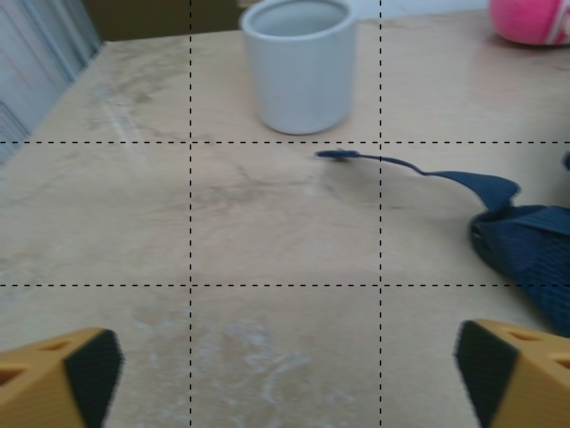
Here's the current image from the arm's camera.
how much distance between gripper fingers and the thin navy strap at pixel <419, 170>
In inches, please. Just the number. 6.4
